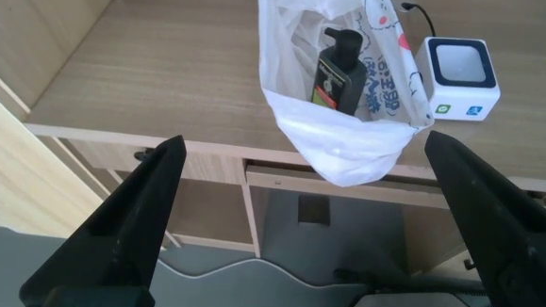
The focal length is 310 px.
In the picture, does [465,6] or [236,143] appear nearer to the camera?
[236,143]

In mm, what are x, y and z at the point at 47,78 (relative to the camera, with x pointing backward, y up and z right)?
(-488, 118, -355)

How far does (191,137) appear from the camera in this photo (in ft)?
1.430

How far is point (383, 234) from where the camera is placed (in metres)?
1.076

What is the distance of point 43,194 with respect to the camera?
0.707 meters

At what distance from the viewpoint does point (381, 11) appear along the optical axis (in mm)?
431

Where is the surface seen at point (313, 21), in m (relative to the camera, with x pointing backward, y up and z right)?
(-0.560, 0.238, 0.073)

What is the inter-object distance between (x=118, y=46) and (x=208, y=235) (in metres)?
0.596

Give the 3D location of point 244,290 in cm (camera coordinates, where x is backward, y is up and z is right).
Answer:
(-97.4, -43.5, -8.9)

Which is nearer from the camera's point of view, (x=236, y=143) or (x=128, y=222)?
(x=128, y=222)

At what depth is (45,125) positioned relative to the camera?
0.447 metres

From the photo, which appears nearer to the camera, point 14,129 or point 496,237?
point 496,237

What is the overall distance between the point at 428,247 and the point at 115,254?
97.0 centimetres

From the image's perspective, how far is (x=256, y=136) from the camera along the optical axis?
44.0cm

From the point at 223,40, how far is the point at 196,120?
0.187 m

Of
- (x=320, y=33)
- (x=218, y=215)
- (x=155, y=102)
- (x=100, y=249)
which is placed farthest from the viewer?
(x=218, y=215)

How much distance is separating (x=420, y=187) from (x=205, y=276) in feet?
2.463

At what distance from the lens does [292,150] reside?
0.428 meters

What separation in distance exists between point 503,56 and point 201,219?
84.9 cm

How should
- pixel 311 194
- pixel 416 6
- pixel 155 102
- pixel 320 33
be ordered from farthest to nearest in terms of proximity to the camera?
pixel 311 194, pixel 416 6, pixel 320 33, pixel 155 102

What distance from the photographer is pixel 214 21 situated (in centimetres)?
59.3

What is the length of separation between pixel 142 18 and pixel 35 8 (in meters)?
0.177

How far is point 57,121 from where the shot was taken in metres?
0.450
